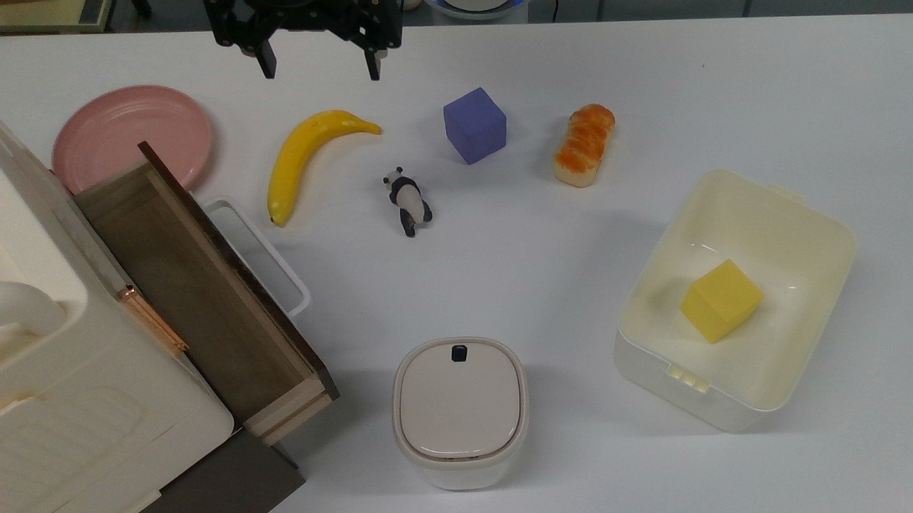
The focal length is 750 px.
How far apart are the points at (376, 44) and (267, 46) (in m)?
0.10
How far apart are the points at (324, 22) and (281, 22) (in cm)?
3.4
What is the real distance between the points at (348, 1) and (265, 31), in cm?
7.6
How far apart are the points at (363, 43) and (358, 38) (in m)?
0.006
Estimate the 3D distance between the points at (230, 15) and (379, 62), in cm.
12.5
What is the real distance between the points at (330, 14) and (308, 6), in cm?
1.9
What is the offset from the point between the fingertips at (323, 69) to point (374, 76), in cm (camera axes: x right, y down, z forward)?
4.8, 0.8, -0.8
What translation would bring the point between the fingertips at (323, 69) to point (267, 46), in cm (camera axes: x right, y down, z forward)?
-4.3, -1.4, -2.0
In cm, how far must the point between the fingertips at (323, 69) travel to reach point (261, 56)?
5.5
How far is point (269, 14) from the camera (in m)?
0.58
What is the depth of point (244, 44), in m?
0.62
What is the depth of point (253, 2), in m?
0.58
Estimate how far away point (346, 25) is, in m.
0.61
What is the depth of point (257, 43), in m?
0.62
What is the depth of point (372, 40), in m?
0.62
